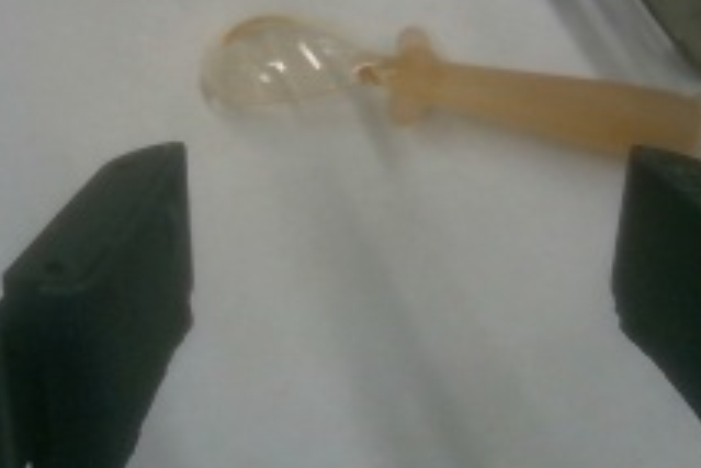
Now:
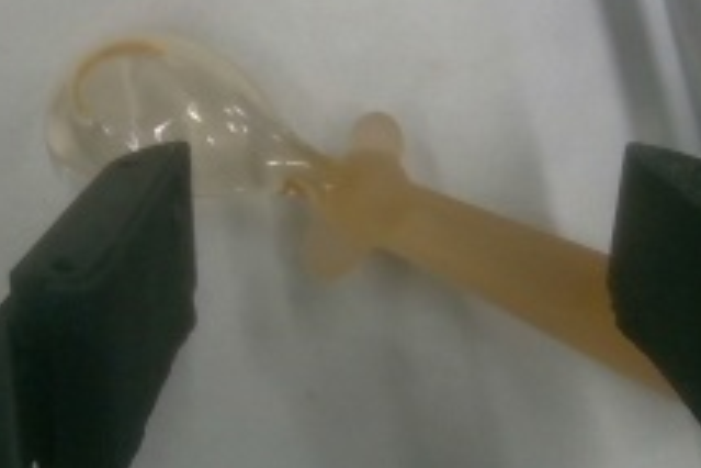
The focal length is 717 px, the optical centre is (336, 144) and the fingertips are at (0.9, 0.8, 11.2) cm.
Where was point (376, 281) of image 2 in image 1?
[433, 126]
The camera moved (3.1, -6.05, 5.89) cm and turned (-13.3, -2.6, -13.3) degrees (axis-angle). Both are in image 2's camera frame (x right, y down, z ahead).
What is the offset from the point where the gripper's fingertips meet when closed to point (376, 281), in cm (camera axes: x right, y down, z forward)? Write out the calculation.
Same point in image 1: (433, 126)
Lens distortion: small
Corrected for the turn = (433, 126) rotated by (13.3, 2.6, 13.3) degrees = (491, -16)
Shift in y = -16 - 281 = -297 px
Pixels from centre = -16 - 144 = -160 px
Depth = (focal length · move down - pixels from centre · move ahead) / shift = (717 · (-6.05) - (-160) · 5.89) / (-297) = (-4337.85 - (-942.4)) / (-297) = -3395.45 / (-297) = 11.4 cm
Right of the camera = (x - centre x) · depth / focal length = (376 - 336) · 11.4 / 717 = 0.6 cm
Down from the camera = (y - centre y) · depth / focal length = (281 - 144) · 11.4 / 717 = 2.2 cm
From the fingertips = (right, down, depth) - fingertips = (0.6, 2.2, 11.4) - (0.9, 0.8, 11.2) = (-0.3, 1.4, 0.2) cm
Is that point where the fingertips would close? maybe
